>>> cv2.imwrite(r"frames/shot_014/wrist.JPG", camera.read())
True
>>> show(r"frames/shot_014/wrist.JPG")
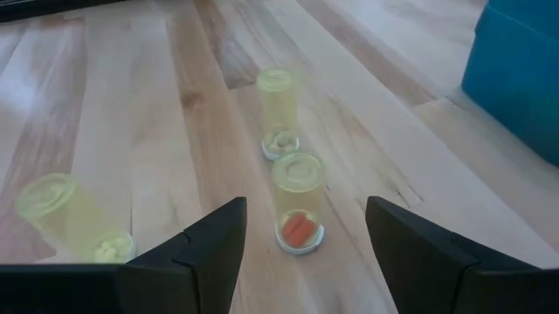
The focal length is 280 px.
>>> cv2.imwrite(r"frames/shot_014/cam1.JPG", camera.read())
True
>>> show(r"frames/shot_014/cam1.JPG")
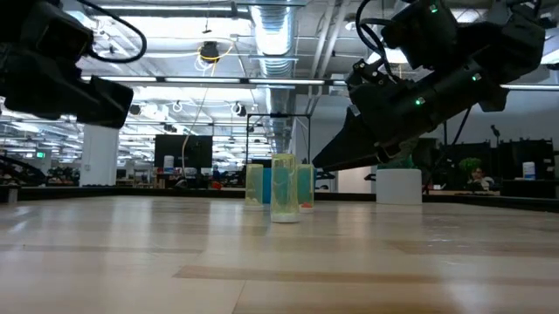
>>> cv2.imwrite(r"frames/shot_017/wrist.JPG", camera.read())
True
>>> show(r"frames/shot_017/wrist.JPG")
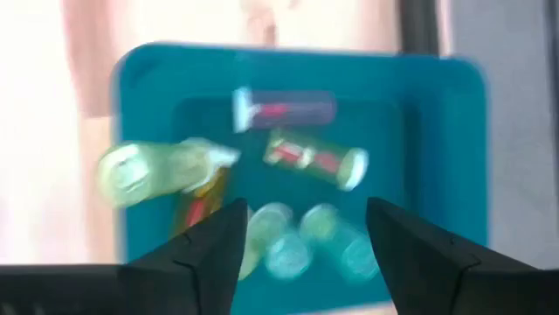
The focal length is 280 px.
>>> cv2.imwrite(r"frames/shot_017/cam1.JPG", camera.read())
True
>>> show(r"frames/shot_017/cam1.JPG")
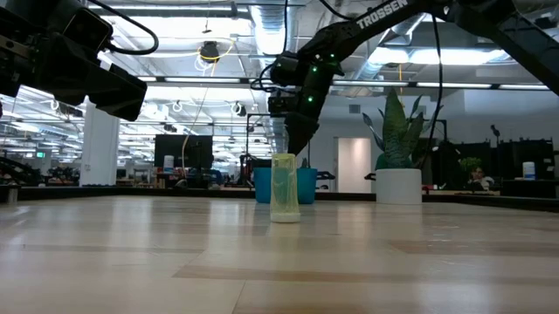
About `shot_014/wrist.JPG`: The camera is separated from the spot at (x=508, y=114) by 203 mm.
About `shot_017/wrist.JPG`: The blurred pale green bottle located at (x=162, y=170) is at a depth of 115 mm.
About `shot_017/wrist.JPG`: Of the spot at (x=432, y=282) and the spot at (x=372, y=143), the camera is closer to the spot at (x=432, y=282).
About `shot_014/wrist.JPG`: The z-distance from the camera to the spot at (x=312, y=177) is 120 mm.
